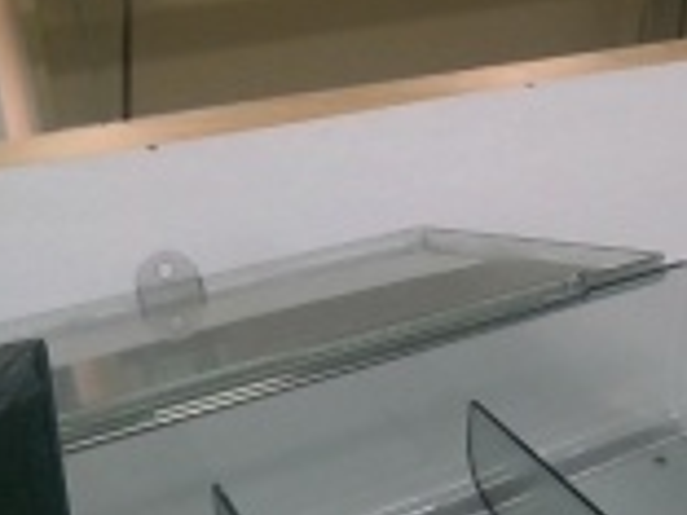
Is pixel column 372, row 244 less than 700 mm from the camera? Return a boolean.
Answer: true
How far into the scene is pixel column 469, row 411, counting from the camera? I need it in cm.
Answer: 20.8 cm
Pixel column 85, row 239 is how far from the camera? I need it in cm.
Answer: 35.3 cm
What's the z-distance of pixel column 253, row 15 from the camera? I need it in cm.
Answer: 165.3 cm
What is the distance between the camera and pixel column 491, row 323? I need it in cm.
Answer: 20.0 cm
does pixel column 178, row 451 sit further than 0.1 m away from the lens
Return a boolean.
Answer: true
